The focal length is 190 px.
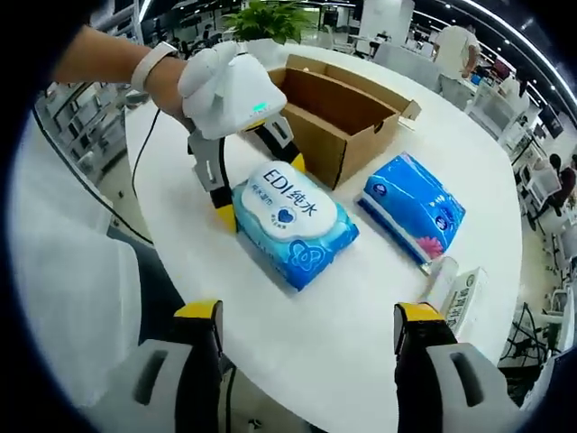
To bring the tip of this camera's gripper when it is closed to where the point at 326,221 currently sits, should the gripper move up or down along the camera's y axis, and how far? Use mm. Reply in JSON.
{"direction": "up", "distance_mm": 53}

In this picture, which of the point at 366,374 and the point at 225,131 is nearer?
the point at 225,131

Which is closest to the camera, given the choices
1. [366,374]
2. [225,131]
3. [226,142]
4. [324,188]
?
[225,131]

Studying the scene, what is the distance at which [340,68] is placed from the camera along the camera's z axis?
0.395 m

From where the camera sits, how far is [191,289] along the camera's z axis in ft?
0.656

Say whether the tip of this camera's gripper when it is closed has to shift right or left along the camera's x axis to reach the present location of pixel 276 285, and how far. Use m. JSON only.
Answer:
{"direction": "left", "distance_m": 0.040}

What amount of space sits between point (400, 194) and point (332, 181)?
3.88 inches

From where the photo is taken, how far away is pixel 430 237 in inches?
7.25

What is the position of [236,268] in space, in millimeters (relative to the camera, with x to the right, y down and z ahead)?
(-79, 60, 217)

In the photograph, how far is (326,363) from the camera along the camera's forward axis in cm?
16.6

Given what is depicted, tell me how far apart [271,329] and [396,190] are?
0.216 m

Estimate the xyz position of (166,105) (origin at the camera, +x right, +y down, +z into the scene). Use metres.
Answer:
(-0.126, -0.107, 0.120)

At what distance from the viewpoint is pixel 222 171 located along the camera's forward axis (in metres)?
0.182

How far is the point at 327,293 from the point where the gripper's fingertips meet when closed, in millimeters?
87

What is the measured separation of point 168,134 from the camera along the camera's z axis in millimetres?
358

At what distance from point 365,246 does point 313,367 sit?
16.3 cm

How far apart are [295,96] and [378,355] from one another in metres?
0.513

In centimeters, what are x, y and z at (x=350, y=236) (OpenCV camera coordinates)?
(5.1, 1.8, 19.3)

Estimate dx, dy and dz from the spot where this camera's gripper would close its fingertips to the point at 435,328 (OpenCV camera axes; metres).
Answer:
(0.054, -0.002, -0.064)

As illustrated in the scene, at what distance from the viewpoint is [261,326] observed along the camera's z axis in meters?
0.186

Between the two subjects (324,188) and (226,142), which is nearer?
(324,188)

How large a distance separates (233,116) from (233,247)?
0.167 m

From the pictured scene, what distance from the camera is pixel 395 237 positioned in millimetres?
237

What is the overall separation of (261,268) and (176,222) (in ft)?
0.504

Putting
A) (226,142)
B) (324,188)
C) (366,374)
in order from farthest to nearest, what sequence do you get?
(226,142) > (324,188) > (366,374)

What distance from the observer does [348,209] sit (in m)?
0.262

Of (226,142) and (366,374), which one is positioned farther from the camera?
(226,142)
